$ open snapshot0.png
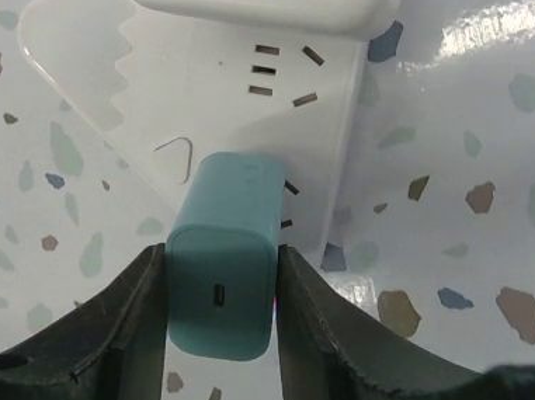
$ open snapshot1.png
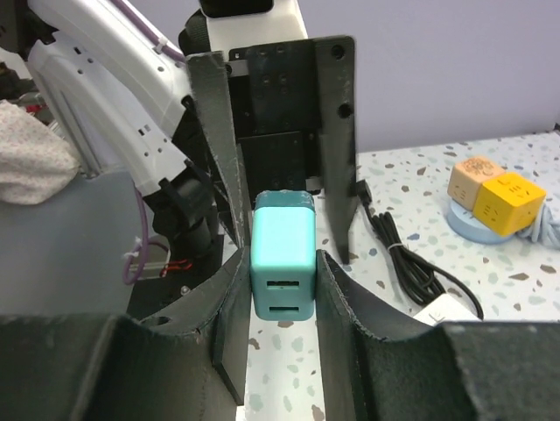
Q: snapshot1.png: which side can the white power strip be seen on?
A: right
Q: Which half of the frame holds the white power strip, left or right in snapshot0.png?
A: left
